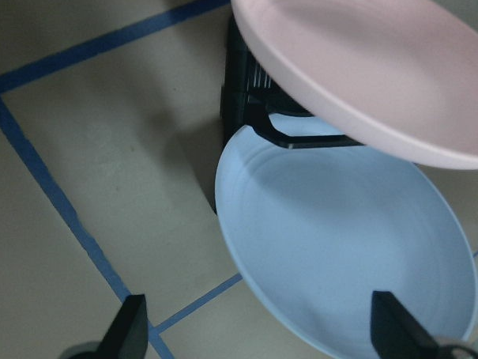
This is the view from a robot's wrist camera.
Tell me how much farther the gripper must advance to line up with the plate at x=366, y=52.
10.4 centimeters
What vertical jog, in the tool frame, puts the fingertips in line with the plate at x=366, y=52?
up 12.7 centimeters
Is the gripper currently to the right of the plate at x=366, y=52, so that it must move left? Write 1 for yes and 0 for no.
0
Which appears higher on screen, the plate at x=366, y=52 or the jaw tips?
the plate at x=366, y=52
